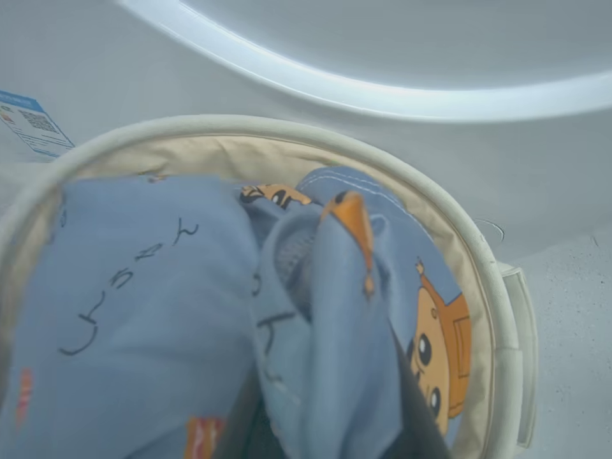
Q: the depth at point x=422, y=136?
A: 237 millimeters.
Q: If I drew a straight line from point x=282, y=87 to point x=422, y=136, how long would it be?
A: 110 millimeters.
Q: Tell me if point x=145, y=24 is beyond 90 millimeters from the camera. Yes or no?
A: Yes.
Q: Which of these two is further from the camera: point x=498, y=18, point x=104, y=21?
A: Point x=104, y=21.
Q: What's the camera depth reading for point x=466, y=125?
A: 220 millimeters.
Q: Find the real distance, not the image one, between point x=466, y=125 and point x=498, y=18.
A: 68 millimeters.
